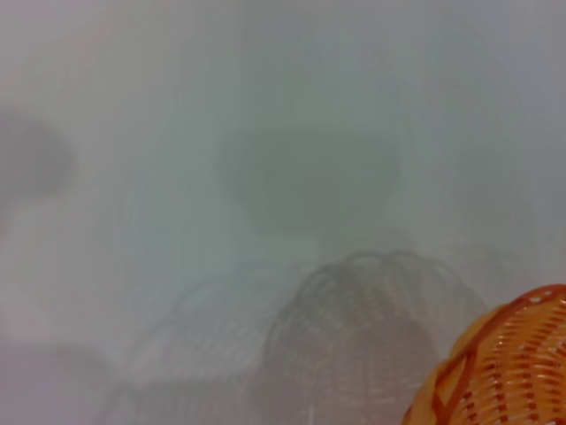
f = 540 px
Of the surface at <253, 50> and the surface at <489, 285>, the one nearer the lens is the surface at <253, 50>.
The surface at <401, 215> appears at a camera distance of 31 centimetres.
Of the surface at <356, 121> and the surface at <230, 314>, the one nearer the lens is the surface at <230, 314>.
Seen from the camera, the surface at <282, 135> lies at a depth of 27 centimetres.
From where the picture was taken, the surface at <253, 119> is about 26 centimetres away.
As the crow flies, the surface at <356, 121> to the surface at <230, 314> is 13 centimetres.
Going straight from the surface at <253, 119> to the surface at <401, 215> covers 10 centimetres.
